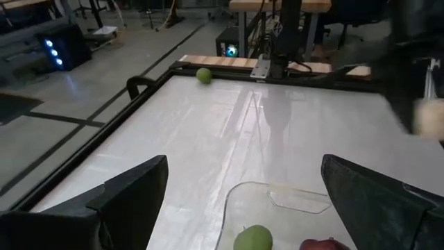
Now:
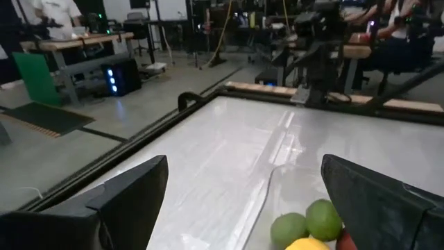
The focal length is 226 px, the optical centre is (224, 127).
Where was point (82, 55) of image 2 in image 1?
[7, 23]
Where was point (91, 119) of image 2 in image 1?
[38, 101]
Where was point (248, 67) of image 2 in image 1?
[209, 25]
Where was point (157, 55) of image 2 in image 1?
[104, 17]
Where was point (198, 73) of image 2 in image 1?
[154, 36]
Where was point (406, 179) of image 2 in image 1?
[364, 161]
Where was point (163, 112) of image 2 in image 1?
[121, 84]
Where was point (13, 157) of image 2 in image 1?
out of view
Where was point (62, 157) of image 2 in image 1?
[10, 149]
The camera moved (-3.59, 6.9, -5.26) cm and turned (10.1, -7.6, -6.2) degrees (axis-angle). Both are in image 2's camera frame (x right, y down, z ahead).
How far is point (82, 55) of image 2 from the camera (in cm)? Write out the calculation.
In image 1: (7, 23)
Lens distortion: small
With the camera's turn undone = (7, 23) rotated by (-10.1, 7.6, 6.2) degrees = (78, 58)
Shift in x = 78 - 82 = -4 px, too small to triangulate
Depth ≈ 332.8 cm
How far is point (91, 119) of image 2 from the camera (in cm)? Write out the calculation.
In image 1: (38, 101)
Lens distortion: small
With the camera's turn undone = (38, 101) rotated by (-10.1, 7.6, 6.2) degrees = (87, 125)
Shift in y = 125 - 119 = 6 px, too small to triangulate
Depth ≈ 284.4 cm
